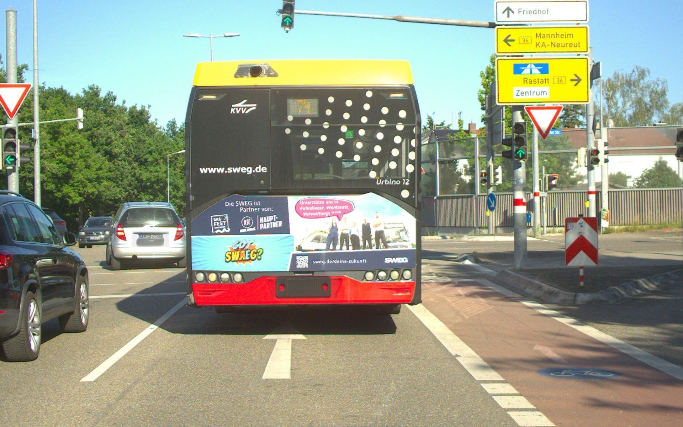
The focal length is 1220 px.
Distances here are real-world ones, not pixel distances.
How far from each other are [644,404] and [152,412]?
371 centimetres

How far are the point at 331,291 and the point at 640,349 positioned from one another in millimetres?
3274

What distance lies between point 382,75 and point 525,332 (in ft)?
11.8

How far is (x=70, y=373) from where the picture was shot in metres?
10.9

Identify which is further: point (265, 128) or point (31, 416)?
point (265, 128)

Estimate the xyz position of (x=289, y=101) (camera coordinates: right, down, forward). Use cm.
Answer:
(-52, -111, 1272)

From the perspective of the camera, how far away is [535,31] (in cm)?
2601

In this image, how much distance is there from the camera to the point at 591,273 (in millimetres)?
18952

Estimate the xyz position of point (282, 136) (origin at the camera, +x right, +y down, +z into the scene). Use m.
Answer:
(-0.59, -0.75, 12.74)

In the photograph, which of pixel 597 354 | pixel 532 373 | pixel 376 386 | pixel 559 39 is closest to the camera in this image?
pixel 376 386

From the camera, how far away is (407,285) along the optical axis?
12812 mm

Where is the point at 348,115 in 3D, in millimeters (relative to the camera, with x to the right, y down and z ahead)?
(100, -974, 12688)

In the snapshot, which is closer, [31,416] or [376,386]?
[31,416]

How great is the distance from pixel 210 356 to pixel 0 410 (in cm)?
311

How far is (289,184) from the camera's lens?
12.7 metres

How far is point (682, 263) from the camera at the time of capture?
2628 centimetres

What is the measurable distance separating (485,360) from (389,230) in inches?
72.5

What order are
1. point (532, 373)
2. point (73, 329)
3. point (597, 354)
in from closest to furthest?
point (532, 373)
point (597, 354)
point (73, 329)

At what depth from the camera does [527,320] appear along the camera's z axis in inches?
617

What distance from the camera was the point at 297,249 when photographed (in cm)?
1274

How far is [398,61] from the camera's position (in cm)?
1288

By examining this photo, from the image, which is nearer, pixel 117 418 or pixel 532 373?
pixel 117 418

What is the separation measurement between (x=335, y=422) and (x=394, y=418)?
0.46 meters
